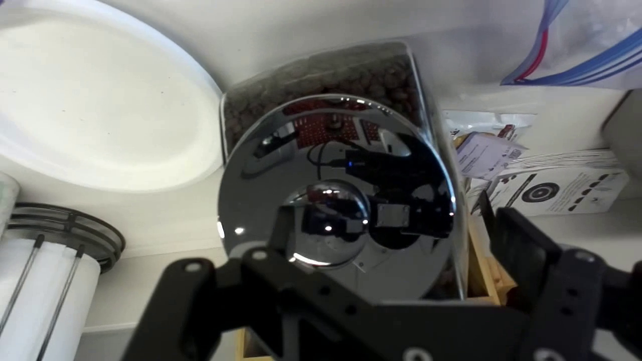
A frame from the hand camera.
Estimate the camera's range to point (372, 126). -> 7.3 in from the camera.
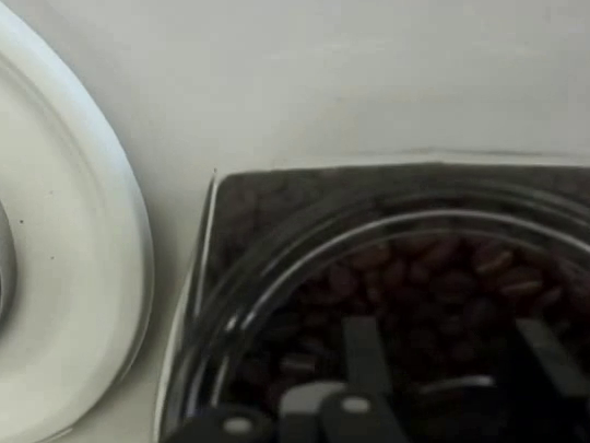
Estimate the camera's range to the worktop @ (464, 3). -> 10.8 in from the camera.
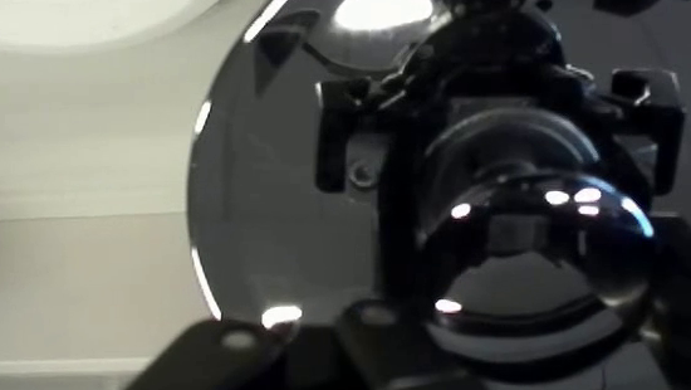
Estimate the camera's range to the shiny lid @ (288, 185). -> 7.7 in from the camera.
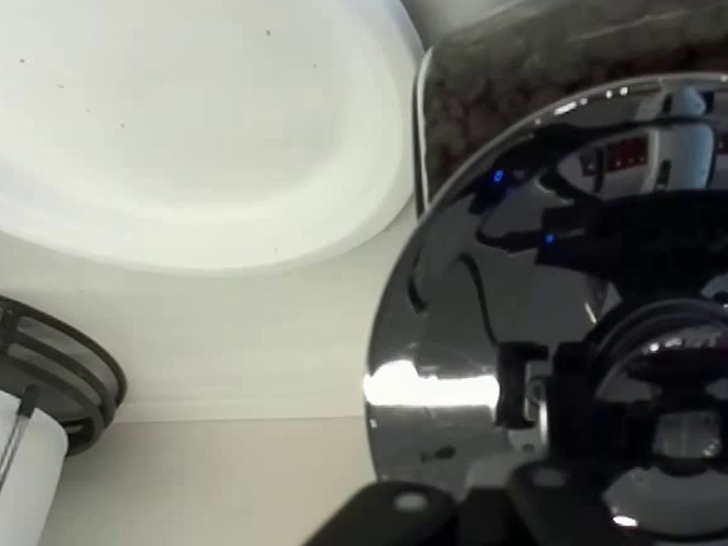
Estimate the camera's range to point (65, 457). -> 22.3 in from the camera.
